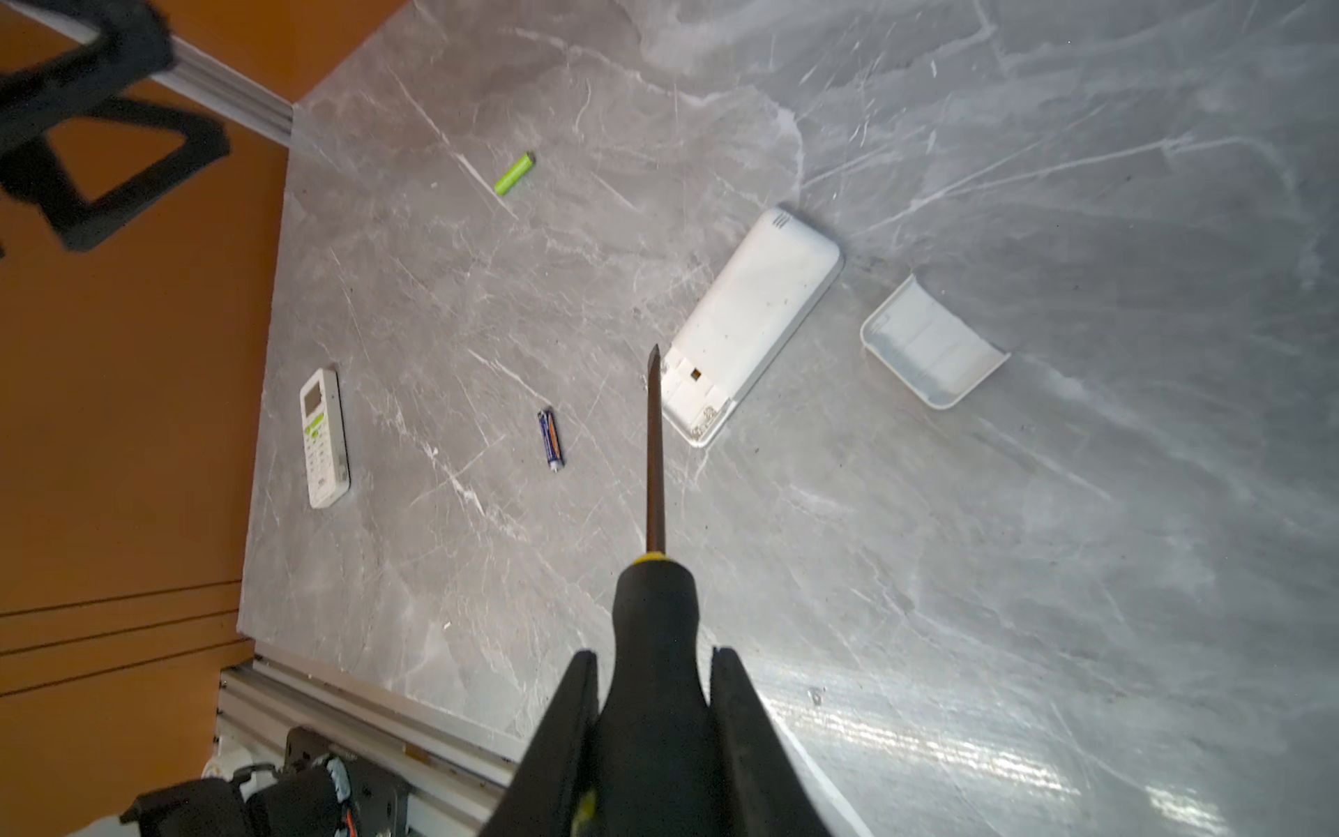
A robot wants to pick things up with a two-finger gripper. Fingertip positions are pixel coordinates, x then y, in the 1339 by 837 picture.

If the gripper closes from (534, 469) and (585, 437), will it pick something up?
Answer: Yes

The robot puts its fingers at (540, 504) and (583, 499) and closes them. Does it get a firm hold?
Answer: No

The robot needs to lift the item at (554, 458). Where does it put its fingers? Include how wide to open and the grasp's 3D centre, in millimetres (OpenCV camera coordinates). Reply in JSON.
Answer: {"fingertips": [[536, 448], [575, 422]], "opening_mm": 41, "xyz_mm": [-73, 21, 348]}

